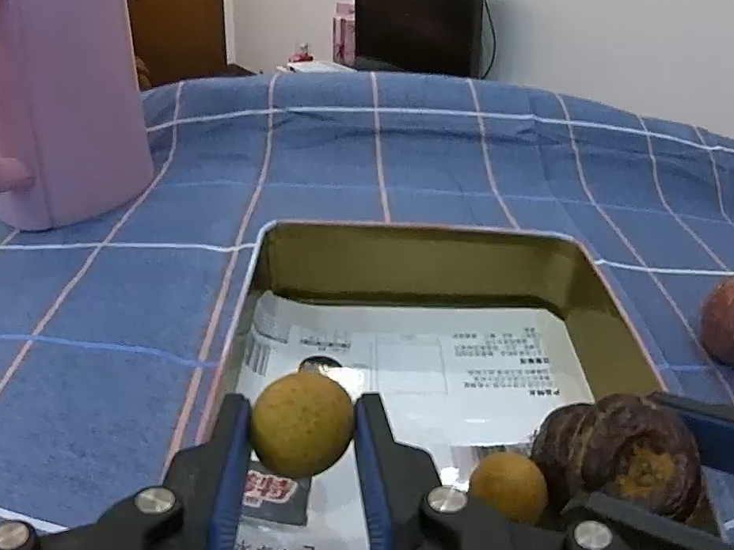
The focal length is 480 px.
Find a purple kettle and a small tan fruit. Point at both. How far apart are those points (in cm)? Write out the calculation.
Purple kettle: at (36, 82), depth ≈ 26.0 cm
Small tan fruit: at (304, 415), depth ≈ 10.7 cm
Gap across the image ≈ 23.6 cm
Depth gap = 26.0 − 10.7 = 15.3 cm
Total distance = √(gap across the image² + depth gap²) = √(23.6² + 15.3²) = 28.1 cm
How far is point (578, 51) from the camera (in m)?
1.171
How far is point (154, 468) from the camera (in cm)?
15.9
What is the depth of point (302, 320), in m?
0.226
